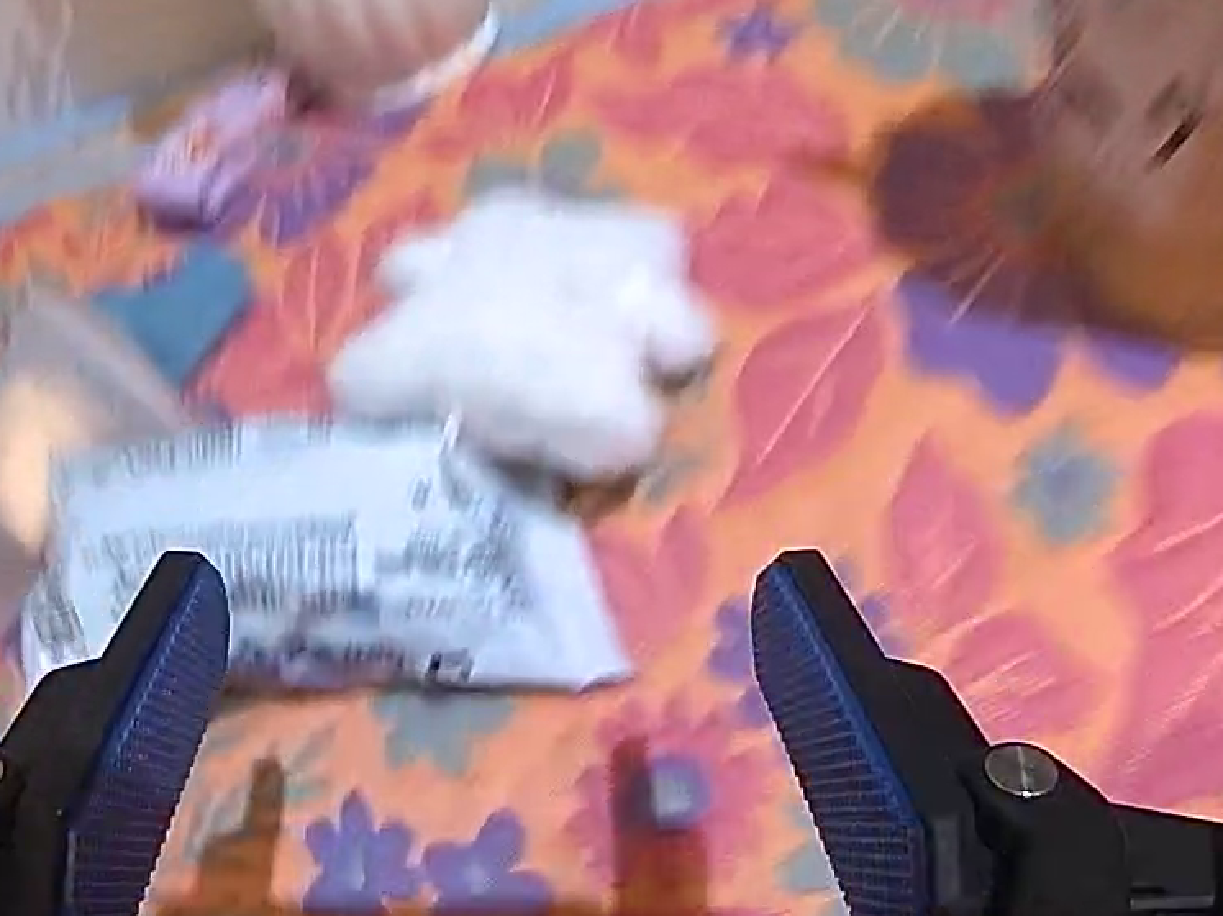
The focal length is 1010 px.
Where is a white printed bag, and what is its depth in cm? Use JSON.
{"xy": [309, 559], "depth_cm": 19.9}
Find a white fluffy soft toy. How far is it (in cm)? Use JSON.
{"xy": [538, 330], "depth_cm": 22.2}
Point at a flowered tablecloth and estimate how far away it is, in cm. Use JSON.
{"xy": [1128, 543], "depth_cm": 17.7}
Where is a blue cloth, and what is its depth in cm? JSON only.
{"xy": [186, 313], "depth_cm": 33.1}
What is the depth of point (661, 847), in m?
0.172
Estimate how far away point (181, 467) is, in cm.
21.9
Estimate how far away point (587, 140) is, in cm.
32.4
